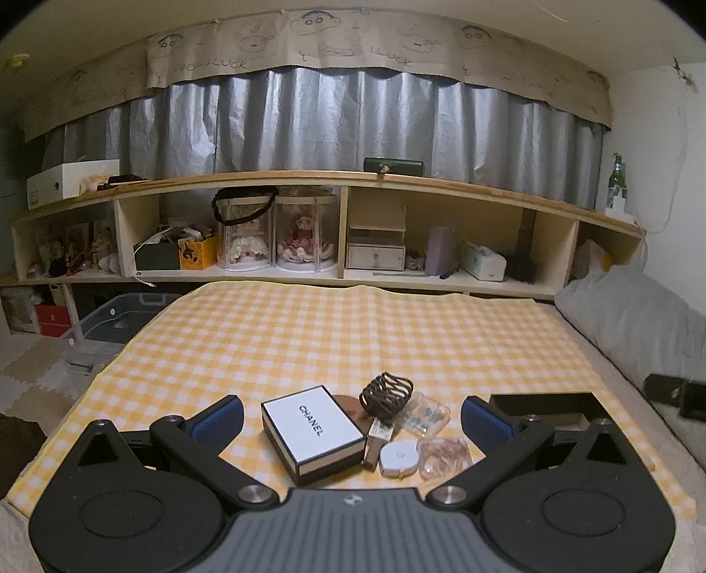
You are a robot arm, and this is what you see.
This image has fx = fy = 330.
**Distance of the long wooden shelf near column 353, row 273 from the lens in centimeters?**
I'd say 90.5 centimetres.

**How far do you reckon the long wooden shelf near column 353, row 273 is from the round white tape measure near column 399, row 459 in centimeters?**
Roughly 59.8 centimetres in a straight line.

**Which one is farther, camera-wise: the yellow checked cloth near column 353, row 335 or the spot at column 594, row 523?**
The yellow checked cloth near column 353, row 335, I'd say.

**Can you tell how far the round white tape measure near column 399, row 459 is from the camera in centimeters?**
39.5 centimetres from the camera.

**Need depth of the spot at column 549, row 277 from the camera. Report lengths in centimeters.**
Roughly 93.5 centimetres.

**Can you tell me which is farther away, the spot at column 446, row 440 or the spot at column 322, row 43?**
The spot at column 322, row 43 is farther.

